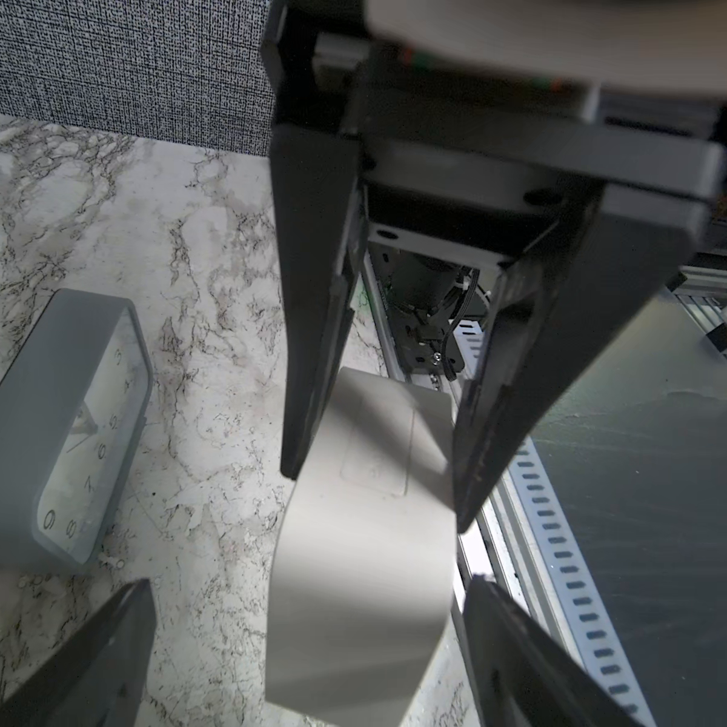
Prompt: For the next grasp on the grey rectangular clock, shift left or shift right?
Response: left

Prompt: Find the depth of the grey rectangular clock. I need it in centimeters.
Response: 18.4

